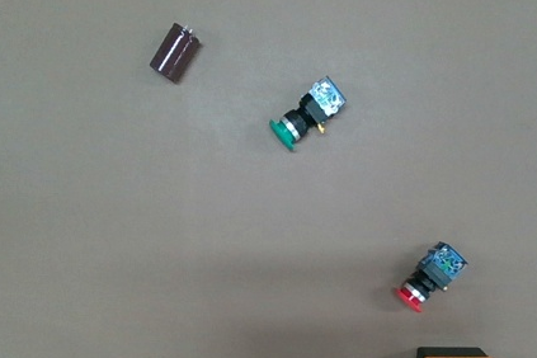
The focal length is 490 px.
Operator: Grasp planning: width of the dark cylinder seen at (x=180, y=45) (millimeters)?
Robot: Approximately 32 mm.
